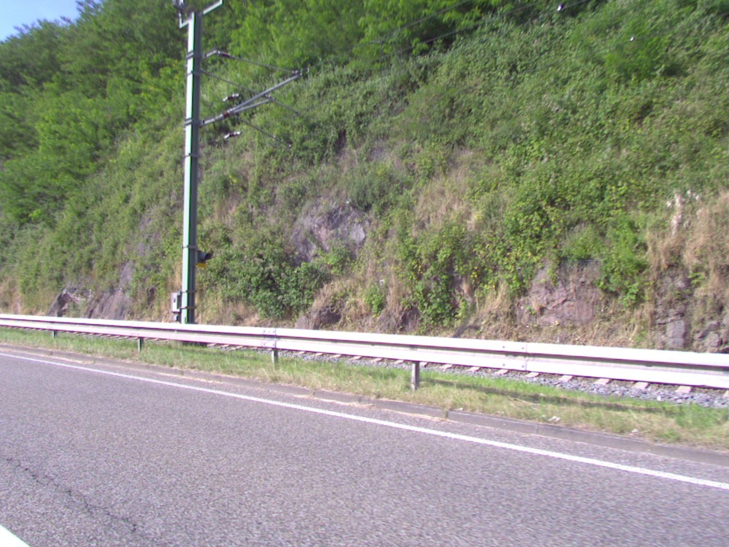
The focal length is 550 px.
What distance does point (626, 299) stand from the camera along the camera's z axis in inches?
550

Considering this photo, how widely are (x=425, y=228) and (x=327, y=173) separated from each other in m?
6.21

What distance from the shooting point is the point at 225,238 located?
23939 mm

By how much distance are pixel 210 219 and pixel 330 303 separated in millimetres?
8531

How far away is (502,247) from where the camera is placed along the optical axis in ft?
53.0

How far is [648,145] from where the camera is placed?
15451mm

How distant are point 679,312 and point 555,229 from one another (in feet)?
12.2

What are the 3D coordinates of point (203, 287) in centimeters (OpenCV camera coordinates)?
(-714, 60, 2400)

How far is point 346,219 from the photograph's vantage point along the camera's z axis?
21.3m

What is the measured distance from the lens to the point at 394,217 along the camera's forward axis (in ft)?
63.6

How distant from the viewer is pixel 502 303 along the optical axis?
52.7 ft

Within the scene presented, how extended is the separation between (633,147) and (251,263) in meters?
13.7

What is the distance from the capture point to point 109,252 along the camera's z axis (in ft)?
95.6

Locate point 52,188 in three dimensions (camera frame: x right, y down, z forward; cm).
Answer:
(-2056, -543, 3514)

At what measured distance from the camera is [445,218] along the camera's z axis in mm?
18028

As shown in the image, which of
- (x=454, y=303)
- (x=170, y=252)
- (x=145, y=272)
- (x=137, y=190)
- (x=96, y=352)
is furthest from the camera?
(x=137, y=190)

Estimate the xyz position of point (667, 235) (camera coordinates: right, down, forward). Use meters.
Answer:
(7.10, -0.87, 13.58)

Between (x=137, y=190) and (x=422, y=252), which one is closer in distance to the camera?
(x=422, y=252)

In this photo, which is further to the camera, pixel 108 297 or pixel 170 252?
pixel 108 297

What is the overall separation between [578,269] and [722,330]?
139 inches

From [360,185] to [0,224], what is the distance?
102ft

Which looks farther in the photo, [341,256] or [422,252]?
[341,256]

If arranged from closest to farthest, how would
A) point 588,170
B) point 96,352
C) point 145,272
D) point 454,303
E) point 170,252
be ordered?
point 96,352 < point 588,170 < point 454,303 < point 170,252 < point 145,272
